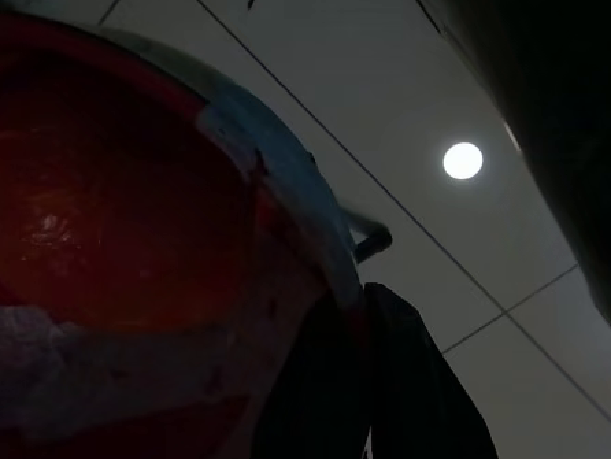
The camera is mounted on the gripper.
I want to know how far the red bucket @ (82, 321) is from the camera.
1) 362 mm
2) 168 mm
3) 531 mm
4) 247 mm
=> 2) 168 mm
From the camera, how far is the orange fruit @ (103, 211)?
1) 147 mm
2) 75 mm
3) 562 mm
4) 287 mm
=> 1) 147 mm
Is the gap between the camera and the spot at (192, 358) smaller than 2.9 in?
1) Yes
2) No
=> 2) No
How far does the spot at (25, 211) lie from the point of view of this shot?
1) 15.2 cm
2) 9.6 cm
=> 1) 15.2 cm
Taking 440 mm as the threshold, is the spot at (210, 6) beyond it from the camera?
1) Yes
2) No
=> 1) Yes
